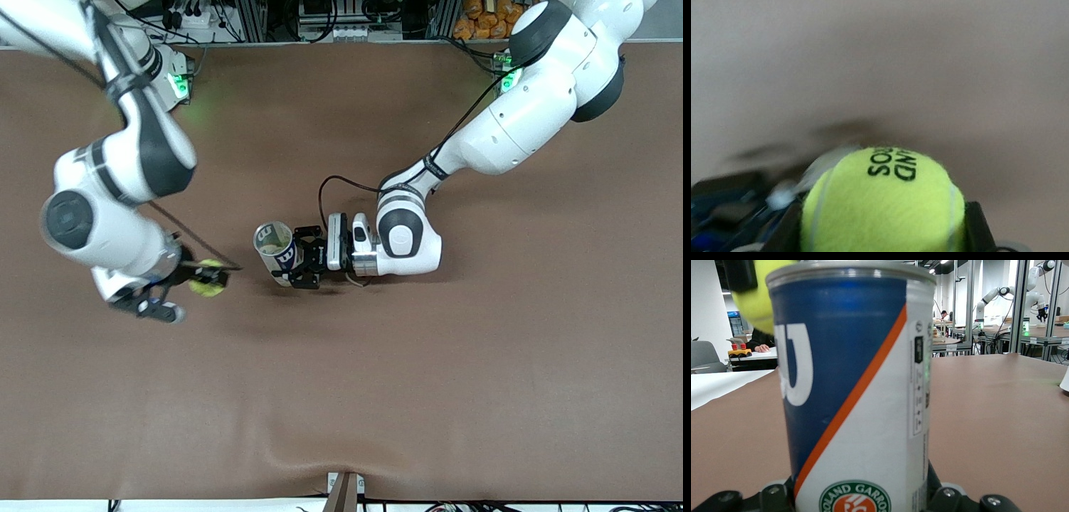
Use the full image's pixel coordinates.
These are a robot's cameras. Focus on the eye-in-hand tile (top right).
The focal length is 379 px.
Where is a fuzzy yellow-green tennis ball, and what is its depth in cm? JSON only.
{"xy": [884, 230], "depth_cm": 12.4}
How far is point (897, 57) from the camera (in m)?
0.357
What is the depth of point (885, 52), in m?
0.356
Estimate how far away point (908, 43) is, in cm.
35.2
